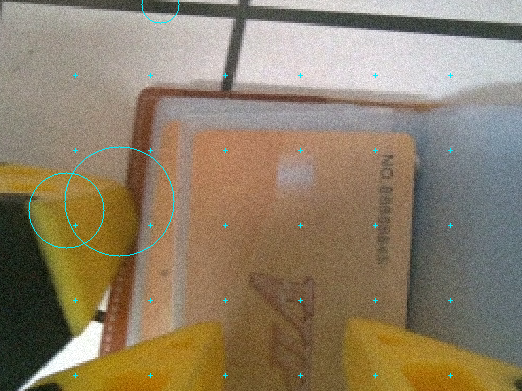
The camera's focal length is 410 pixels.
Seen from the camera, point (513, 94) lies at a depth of 9.3 centimeters.
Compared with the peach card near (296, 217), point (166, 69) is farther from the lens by 3.0 centimeters.
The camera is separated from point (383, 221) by 9.1 centimeters.
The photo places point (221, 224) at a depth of 10.2 centimeters.
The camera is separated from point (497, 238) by 8.7 centimeters.
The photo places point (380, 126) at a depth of 9.7 centimeters.
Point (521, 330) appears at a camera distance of 8.5 centimeters.
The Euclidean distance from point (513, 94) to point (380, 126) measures 3.2 centimeters.
